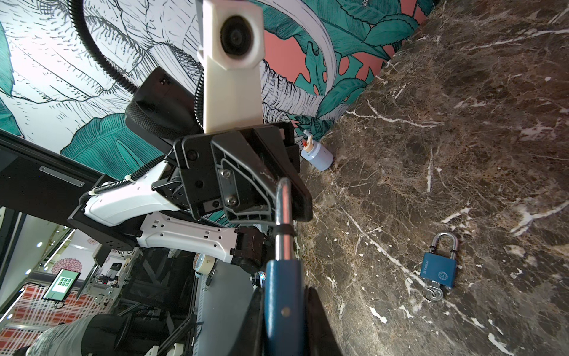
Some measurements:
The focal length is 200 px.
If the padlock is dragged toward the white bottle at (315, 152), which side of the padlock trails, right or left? right
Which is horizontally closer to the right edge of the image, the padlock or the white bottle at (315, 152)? the padlock
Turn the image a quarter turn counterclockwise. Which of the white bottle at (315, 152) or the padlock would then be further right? the padlock
